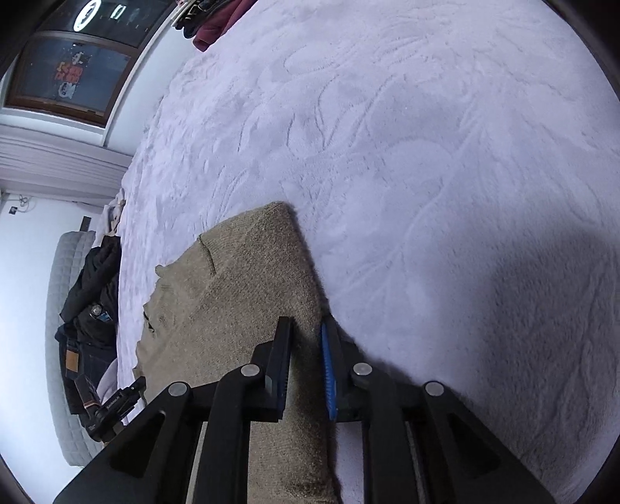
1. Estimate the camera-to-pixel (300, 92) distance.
0.121 meters.
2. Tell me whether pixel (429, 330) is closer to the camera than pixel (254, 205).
Yep.
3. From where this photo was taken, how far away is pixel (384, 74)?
0.081 meters.
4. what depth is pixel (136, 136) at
1.344 meters.
